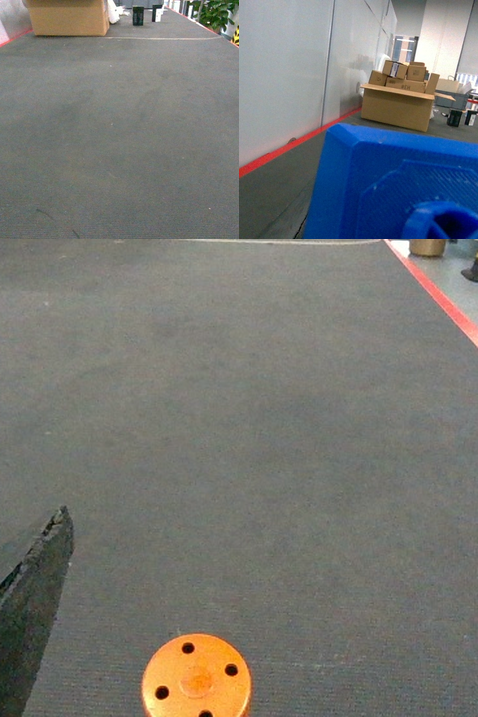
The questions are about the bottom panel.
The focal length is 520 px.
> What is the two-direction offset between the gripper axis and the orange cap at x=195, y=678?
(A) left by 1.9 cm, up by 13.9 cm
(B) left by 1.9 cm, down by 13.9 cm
B
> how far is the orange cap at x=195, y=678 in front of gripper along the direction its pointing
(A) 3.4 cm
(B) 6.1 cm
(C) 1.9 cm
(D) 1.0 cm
B
